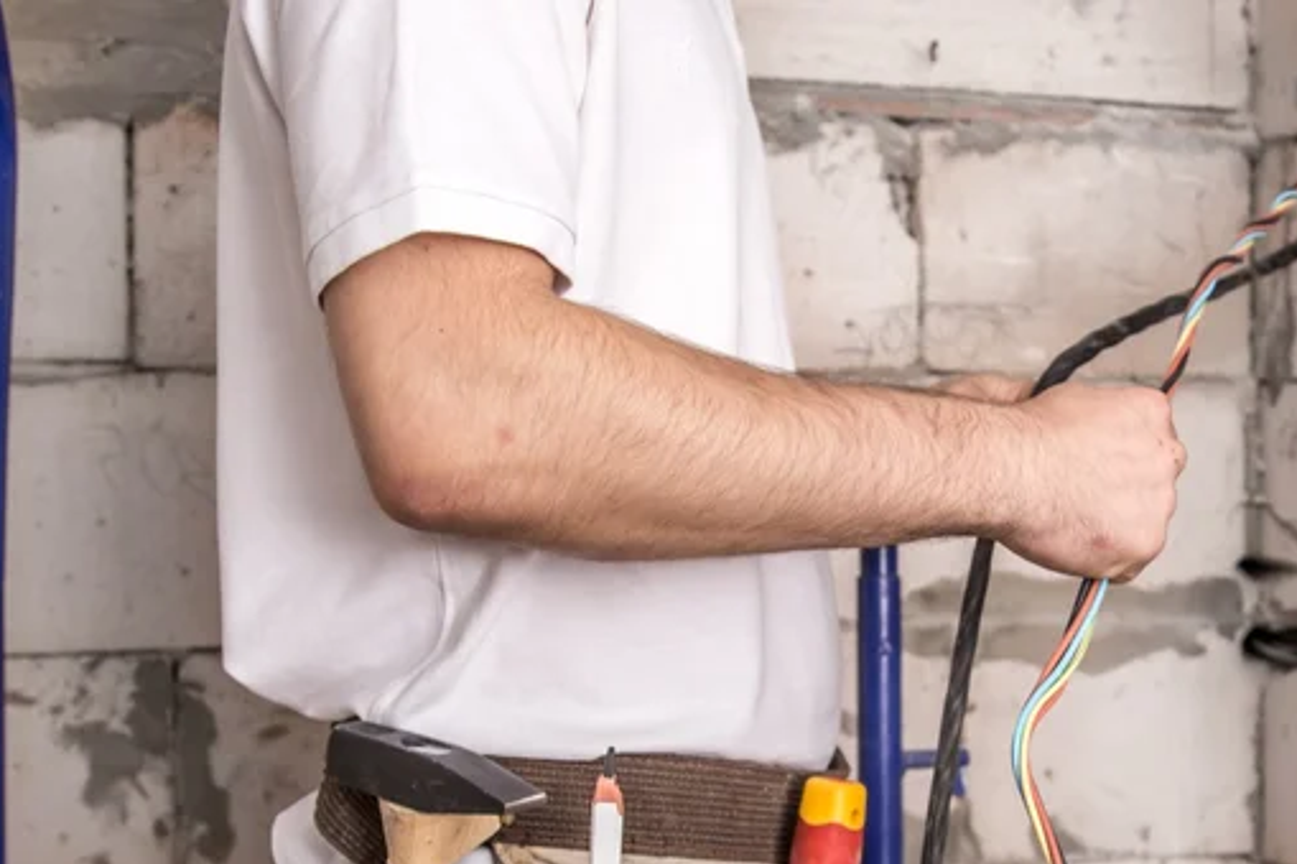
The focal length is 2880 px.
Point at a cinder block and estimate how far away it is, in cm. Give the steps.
Location: (1114, 750)
Edges: (923, 776), (1254, 742)
Span in pixels = sqrt((1254 - 923)^2 + (776 - 742)^2) = 333 px
Actual span: about 23.9 cm
Depth = focal length * actual span / span in pixels = 2880 * 23.9 / 333 = 206.7 cm
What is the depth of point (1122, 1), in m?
1.989
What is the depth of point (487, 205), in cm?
121.8
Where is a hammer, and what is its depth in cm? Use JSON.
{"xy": [419, 855], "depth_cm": 131.4}
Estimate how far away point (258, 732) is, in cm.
186.7
